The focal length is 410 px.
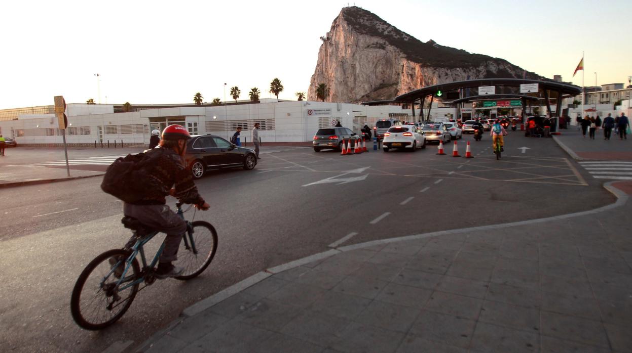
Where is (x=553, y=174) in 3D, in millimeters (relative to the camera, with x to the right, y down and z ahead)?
(8066, -77, 13859)

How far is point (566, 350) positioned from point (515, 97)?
7223 cm

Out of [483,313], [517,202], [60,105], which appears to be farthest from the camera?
[60,105]

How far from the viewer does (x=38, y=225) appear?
7.61 meters

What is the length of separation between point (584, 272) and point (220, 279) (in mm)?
3960

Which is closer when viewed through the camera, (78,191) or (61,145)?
(78,191)

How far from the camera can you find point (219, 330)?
132 inches

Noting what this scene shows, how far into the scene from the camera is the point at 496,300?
370 cm

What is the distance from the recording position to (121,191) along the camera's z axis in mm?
3617

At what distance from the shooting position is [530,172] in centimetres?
1451

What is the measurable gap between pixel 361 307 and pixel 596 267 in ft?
9.27

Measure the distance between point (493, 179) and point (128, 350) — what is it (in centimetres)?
1194

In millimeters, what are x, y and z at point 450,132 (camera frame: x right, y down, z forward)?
(11643, -3800, 35406)

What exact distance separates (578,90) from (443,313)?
55121mm

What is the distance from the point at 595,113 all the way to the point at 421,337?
237ft

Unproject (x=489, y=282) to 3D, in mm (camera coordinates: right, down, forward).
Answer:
(1744, 1073, 4109)

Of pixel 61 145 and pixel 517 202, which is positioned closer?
pixel 517 202

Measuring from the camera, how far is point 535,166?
1617 cm

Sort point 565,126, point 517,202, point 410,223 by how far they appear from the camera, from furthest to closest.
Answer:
point 565,126
point 517,202
point 410,223

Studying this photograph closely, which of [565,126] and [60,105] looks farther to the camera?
[565,126]

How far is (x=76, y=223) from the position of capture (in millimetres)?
7723

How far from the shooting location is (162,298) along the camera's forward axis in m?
4.23

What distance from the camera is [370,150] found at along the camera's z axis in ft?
90.7
